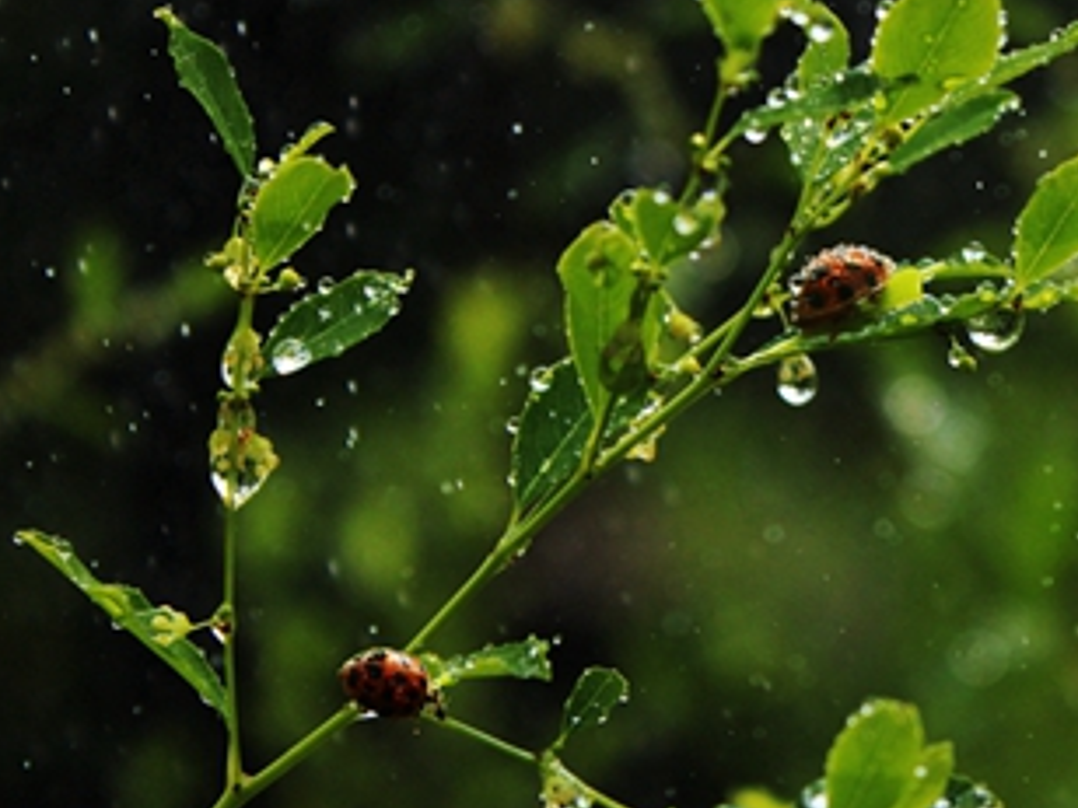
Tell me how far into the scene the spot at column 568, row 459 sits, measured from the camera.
It's about 9.8in away.

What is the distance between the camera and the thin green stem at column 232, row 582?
About 10.1in from the camera.

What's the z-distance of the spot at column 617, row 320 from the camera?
9.2in.

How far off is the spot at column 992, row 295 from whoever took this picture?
9.4in, roughly.

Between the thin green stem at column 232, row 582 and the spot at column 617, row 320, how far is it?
About 1.7in.

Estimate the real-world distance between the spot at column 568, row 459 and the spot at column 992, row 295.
About 1.3in.

